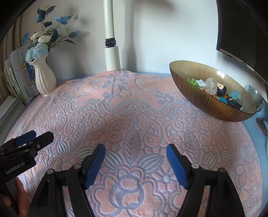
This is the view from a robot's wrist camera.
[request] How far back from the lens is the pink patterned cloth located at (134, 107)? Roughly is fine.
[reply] 22cm
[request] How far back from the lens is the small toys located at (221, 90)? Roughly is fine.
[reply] 22cm
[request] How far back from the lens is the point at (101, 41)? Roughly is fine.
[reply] 31cm
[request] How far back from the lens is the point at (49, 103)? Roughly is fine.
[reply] 25cm
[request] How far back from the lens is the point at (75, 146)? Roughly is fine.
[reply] 15cm
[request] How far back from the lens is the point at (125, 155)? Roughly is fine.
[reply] 14cm
